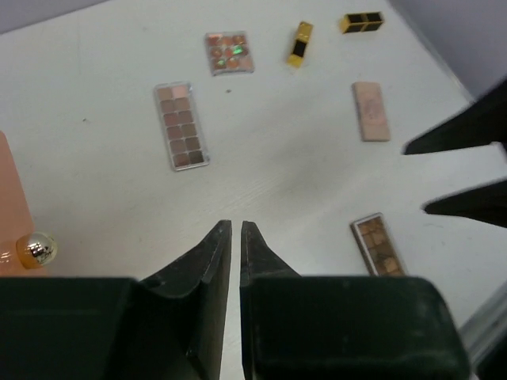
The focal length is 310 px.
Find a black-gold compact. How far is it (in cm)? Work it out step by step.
Position in the image: (363, 22)
Edge pixels: (339, 24), (382, 20)
Size in the image = sqrt((382 - 339)^2 + (24 - 20)^2) = 43 px
True size: about 7.7 cm
Depth = focal length * true size / size in the image = 310 * 7.7 / 43 = 55.5 cm
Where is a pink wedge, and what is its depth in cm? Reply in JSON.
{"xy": [371, 111], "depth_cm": 50.6}
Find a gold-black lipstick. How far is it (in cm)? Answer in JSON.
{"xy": [299, 43], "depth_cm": 49.7}
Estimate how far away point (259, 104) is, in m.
0.479
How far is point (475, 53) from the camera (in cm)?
57.2
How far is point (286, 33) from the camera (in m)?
0.524
